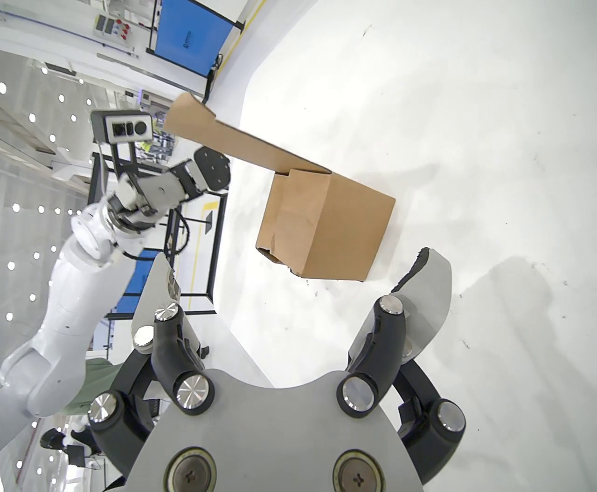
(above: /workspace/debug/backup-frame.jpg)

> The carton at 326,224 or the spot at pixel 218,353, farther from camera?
the spot at pixel 218,353
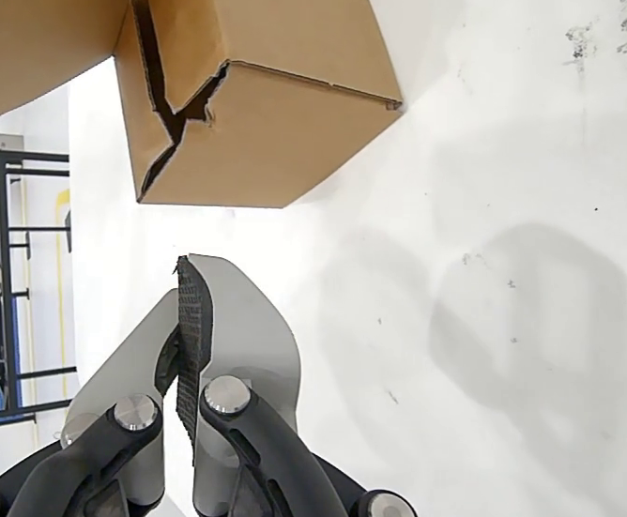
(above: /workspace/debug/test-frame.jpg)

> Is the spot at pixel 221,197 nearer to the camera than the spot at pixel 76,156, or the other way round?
the spot at pixel 221,197
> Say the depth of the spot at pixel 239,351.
approx. 8.6 cm
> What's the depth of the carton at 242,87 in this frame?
approx. 14.1 cm
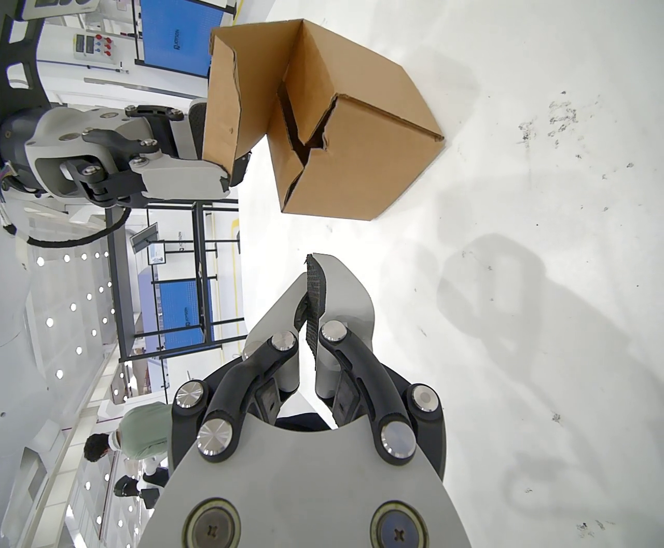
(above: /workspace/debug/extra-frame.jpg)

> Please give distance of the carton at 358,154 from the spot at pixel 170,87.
approx. 494.1 cm
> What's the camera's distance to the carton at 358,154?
approx. 14.0 cm
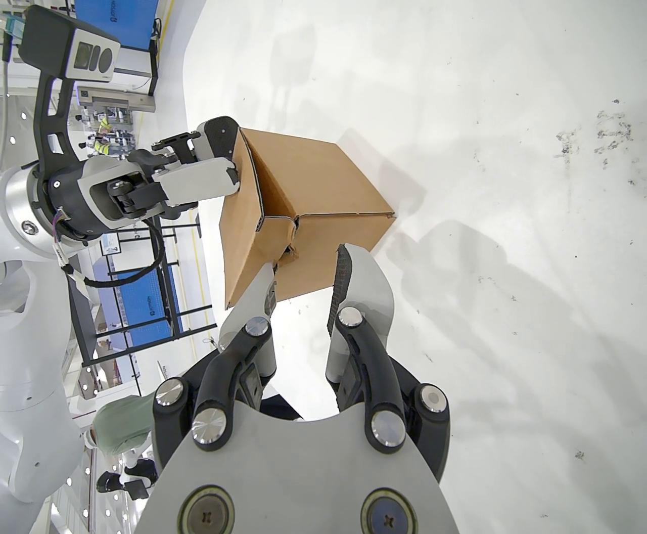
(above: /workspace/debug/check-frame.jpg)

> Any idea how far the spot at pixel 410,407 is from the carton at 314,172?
approx. 12.3 cm
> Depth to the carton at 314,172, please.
approx. 14.3 cm
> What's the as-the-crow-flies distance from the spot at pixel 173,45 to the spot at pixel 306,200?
approx. 386.7 cm
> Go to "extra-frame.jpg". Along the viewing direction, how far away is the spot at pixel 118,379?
approx. 429.8 cm
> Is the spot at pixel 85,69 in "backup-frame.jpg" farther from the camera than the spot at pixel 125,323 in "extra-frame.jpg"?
yes
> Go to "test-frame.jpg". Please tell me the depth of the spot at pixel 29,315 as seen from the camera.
approx. 368.6 cm
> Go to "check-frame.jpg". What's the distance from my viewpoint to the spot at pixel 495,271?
approx. 11.8 cm
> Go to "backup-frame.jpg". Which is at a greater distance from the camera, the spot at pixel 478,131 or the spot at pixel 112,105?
the spot at pixel 112,105
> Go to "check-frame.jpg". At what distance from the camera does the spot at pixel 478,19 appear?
approx. 10.1 cm
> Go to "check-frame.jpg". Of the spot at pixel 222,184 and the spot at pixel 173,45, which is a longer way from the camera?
the spot at pixel 173,45
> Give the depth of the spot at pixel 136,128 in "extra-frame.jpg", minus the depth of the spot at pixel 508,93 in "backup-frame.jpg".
3.1 cm
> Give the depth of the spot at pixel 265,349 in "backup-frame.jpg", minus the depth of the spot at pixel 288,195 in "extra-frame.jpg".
17.6 cm
